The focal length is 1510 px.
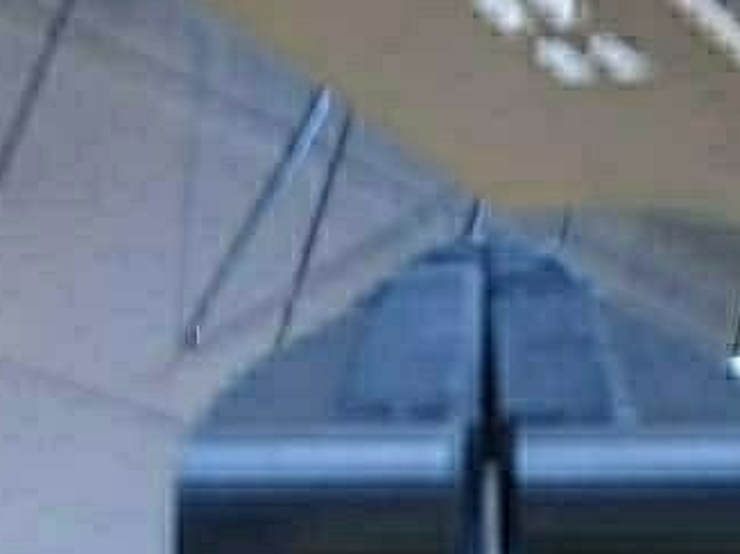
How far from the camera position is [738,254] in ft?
5.419

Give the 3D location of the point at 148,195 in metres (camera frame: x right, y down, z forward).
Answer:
(-0.181, -0.067, 1.257)

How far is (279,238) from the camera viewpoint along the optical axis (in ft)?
4.341

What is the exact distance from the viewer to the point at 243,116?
131.2 cm

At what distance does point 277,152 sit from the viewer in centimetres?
132.7

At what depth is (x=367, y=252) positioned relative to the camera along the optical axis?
1.374 metres

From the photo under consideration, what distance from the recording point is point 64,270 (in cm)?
121.3

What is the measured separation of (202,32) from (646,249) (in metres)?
0.548

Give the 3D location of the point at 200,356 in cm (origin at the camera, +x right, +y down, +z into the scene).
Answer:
(-14.0, 6.6, 127.4)

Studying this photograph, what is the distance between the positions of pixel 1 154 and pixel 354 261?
33.1 cm

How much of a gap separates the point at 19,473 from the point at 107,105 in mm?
301

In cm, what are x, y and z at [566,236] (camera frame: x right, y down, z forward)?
(20.1, -4.2, 152.8)

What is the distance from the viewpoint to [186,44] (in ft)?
4.219

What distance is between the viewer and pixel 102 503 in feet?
4.006

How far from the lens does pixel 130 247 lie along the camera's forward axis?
4.084ft
